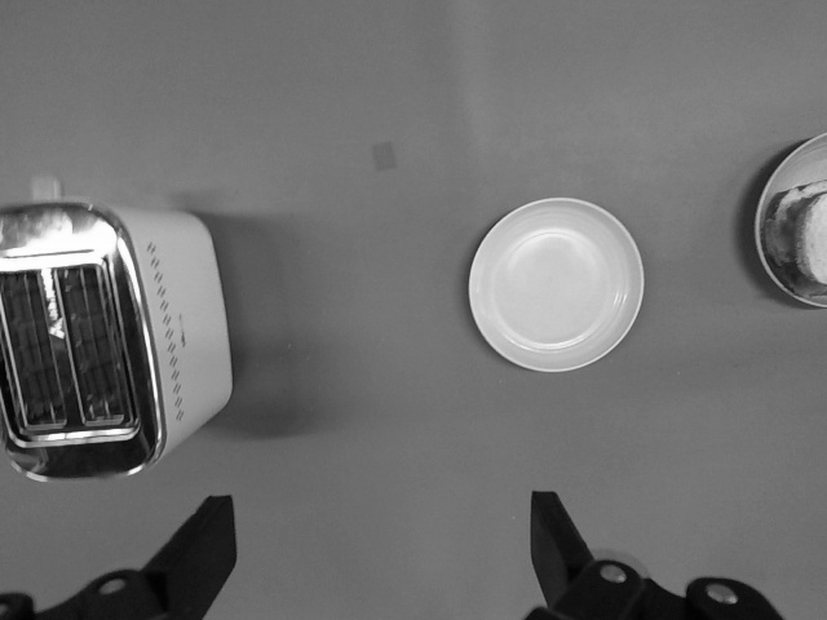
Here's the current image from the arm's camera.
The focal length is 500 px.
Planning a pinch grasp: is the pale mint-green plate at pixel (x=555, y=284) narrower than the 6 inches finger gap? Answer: no
